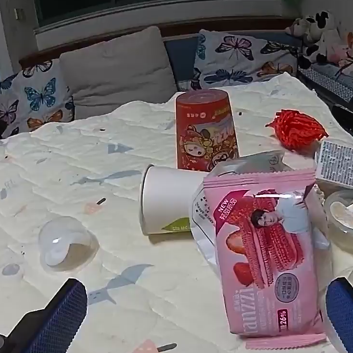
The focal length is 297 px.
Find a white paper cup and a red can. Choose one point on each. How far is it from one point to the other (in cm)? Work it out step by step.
White paper cup: at (164, 208), depth: about 26.7 cm
Red can: at (204, 131), depth: about 29.1 cm
Difference in the image plane: about 8.4 cm
Depth difference = 29.1 - 26.7 = 2.4 cm
Total distance = sqrt(difference in the image plane^2 + depth difference^2) = sqrt(8.4^2 + 2.4^2) = 8.7 cm
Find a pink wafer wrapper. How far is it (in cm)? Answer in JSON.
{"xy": [265, 255], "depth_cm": 18.9}
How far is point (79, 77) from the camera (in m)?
1.45
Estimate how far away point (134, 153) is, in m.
0.46
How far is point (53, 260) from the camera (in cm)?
26.5
